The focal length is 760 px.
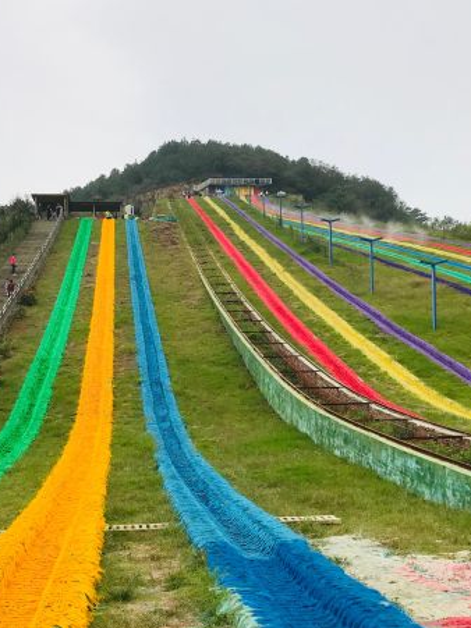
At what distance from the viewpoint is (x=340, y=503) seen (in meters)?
10.7

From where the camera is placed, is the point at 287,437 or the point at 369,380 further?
the point at 369,380

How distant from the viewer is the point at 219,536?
8010 mm

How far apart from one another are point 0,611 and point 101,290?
32.4 metres

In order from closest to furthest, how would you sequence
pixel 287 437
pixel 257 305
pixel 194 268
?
pixel 287 437 → pixel 257 305 → pixel 194 268

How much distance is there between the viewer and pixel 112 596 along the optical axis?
6232mm

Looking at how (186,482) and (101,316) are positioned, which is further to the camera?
(101,316)

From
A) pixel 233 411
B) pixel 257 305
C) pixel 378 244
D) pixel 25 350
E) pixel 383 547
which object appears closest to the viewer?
pixel 383 547

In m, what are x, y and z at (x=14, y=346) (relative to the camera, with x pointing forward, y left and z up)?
(28.39, 8.41, -1.21)

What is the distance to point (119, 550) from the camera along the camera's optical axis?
26.4 ft

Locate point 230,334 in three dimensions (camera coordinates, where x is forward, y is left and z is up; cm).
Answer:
(2887, 19, -80)

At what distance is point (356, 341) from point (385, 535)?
19.5 meters

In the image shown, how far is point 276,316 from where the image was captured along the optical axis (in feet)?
105

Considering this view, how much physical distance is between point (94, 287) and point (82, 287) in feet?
1.89

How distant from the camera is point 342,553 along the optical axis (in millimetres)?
7533

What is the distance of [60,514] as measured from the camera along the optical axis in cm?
982

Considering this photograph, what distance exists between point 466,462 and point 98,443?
8.25 meters

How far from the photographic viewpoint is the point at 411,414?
17545mm

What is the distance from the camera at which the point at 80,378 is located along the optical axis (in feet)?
80.7

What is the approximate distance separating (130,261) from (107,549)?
3664 cm

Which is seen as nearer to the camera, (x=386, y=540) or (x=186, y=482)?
(x=386, y=540)

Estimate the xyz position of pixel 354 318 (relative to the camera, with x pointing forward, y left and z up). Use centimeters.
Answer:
(3133, -484, -20)

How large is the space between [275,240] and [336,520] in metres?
42.6
